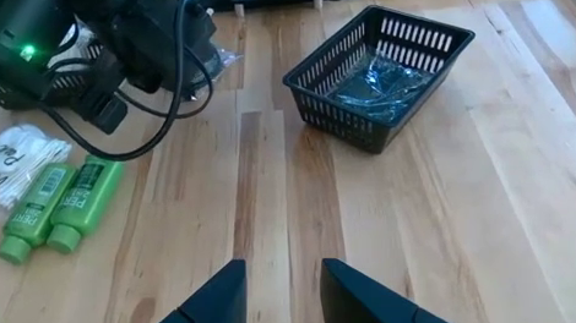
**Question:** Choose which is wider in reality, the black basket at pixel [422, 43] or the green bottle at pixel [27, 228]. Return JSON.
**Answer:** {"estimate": "black basket"}

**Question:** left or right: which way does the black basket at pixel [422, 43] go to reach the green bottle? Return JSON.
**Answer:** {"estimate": "left"}

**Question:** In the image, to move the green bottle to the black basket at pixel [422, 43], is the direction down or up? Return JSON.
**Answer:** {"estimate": "up"}

